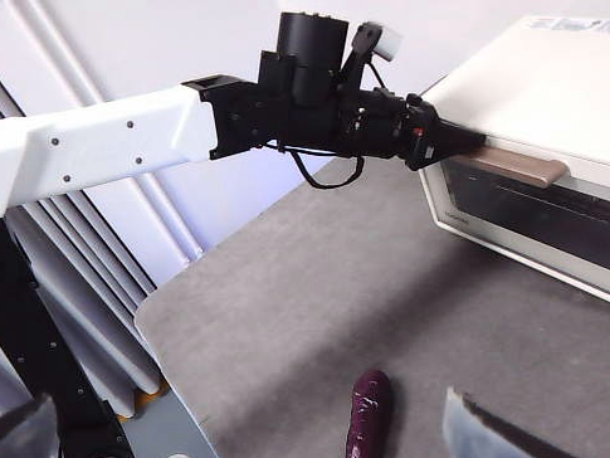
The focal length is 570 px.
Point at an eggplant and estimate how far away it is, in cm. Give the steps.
Location: (364, 443)
Edges: (346, 446), (385, 451)
Span in the image = √((385 − 346)² + (451 − 446)²) = 39 px
Actual span ≈ 4.1 cm
Distance from the camera = focal length × actual span ÷ span in the image = 570 × 4.1 ÷ 39 = 59.9 cm
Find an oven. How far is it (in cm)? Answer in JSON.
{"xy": [562, 165], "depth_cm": 50.1}
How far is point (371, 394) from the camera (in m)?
0.603
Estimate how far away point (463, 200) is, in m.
0.687
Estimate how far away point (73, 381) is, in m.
0.536
